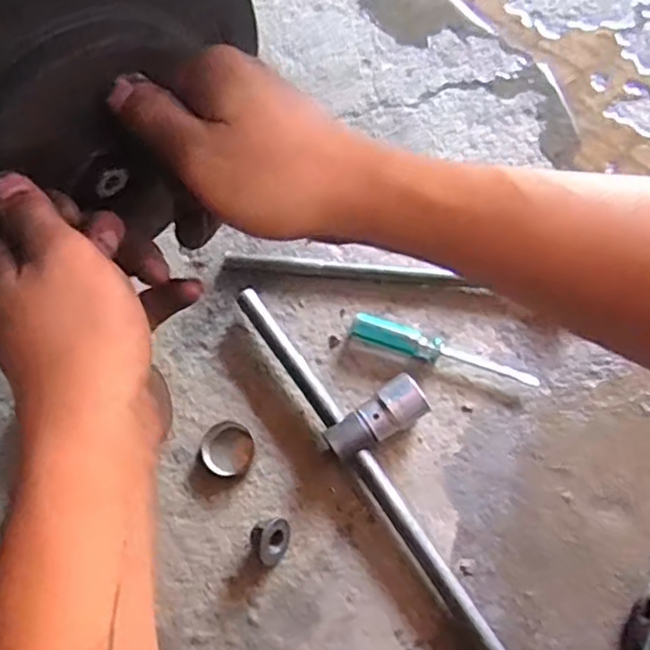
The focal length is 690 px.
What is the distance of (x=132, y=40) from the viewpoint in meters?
0.296

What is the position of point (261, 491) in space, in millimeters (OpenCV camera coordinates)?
(-59, 154, 641)

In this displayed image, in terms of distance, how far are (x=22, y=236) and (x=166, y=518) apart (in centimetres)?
43.0

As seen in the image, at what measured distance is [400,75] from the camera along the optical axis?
77.2 centimetres

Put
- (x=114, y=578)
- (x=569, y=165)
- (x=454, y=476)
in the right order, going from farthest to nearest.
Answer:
(x=569, y=165)
(x=454, y=476)
(x=114, y=578)

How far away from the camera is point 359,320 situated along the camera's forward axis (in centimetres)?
67.4

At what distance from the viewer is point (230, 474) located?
2.098ft

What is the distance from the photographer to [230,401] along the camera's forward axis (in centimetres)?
66.9

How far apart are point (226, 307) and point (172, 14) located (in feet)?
1.352

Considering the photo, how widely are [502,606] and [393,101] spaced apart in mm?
523

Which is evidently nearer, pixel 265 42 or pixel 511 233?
pixel 511 233

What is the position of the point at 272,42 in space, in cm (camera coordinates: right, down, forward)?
(-6.1, -32.7, 79.8)

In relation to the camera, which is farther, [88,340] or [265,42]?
[265,42]

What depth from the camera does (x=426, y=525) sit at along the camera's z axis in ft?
2.054

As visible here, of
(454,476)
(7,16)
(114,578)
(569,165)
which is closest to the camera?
(114,578)

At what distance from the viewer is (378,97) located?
29.94 inches

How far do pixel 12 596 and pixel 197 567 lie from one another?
42.1 cm

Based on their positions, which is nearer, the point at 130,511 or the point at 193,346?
the point at 130,511

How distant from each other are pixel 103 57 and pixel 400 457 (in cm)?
45.5

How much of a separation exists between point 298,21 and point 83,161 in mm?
571

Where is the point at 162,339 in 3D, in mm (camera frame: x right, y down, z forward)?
(-161, 15, 684)

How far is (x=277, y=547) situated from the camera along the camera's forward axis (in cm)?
61.5

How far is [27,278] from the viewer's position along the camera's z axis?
246mm
